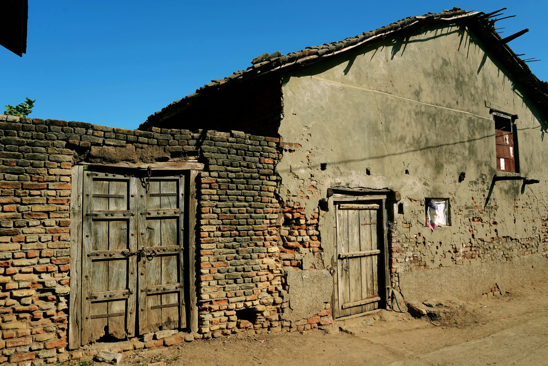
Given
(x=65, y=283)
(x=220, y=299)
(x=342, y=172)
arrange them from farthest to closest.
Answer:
1. (x=342, y=172)
2. (x=220, y=299)
3. (x=65, y=283)

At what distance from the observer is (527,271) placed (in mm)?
9414

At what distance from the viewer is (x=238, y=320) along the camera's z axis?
525cm

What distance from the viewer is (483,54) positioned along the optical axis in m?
9.33

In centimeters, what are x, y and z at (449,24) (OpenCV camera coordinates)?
(403, -365, 852)

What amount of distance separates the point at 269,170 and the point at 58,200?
2.78 m

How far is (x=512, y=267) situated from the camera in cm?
902

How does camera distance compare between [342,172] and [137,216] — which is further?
[342,172]

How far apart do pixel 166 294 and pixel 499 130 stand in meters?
8.90

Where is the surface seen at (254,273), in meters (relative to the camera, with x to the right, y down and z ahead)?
(-0.28, 1.30, 5.34)

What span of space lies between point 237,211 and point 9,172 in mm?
2706

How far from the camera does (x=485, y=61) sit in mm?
9344

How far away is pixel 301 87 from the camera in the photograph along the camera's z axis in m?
5.91

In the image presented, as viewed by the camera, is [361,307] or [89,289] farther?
[361,307]

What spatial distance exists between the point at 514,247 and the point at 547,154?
339 cm

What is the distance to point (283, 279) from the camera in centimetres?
554

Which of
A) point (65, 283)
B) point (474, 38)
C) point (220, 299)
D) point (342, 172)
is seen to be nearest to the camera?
point (65, 283)

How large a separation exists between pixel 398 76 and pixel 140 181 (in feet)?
17.5

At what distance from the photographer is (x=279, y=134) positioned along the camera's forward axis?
18.6 feet

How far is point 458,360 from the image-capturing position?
4.95 m

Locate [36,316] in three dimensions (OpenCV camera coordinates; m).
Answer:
(-2.56, 1.44, 4.00)

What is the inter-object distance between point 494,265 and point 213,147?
23.9ft

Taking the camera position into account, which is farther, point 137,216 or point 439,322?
point 439,322
